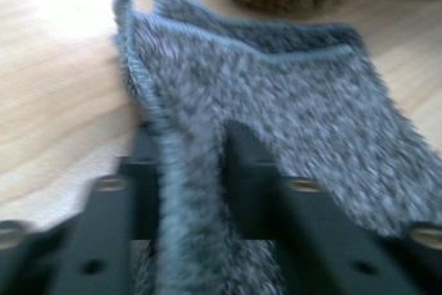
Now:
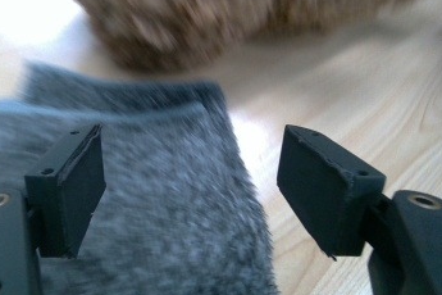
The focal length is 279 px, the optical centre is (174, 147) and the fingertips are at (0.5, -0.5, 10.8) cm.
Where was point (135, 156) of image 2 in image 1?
[287, 97]
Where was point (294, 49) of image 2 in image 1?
[425, 2]
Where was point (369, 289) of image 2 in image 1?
out of view
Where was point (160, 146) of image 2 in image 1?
[310, 89]
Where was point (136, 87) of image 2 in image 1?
[266, 27]
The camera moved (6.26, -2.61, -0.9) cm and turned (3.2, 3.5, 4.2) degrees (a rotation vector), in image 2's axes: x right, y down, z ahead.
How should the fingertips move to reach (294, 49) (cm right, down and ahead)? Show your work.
In image 1: (425, 2)
Lens distortion: small
Without the rotation = (425, 2) rotated by (-3.2, -3.5, -4.2) degrees = (380, 12)
Disparity in x = 380 - 294 = 86 px
Pixels from centre = 380 - 174 = 206 px
Depth = (focal length * move right - pixels from centre * move ahead) / disparity = (279 * 6.26 - 206 * (-0.9)) / 86 = (1746.54 - (-185.4)) / 86 = 1931.94 / 86 = 22.5 cm
Right of the camera = (x - centre x) * depth / focal length = (294 - 174) * 22.5 / 279 = 9.7 cm
Down from the camera = (y - centre y) * depth / focal length = (49 - 147) * 22.5 / 279 = -7.9 cm
From the fingertips = (right, down, depth) - fingertips = (9.7, -7.9, 22.5) - (0.5, -0.5, 10.8) = (9.2, -7.4, 11.7) cm
Would the fingertips close on that exact spot? no
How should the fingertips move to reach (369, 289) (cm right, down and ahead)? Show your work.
In image 1: out of view, so can't triangulate
Depth by eye ≈ 13.6 cm
Right of the camera = (x - centre x) * depth / focal length = (369 - 174) * 13.6 / 279 = 9.5 cm
Down from the camera = (y - centre y) * depth / focal length = (289 - 147) * 13.6 / 279 = 6.9 cm
From the fingertips = (right, down, depth) - fingertips = (9.5, 6.9, 13.6) - (0.5, -0.5, 10.8) = (9.0, 7.4, 2.8) cm
Would the fingertips close on that exact spot? no
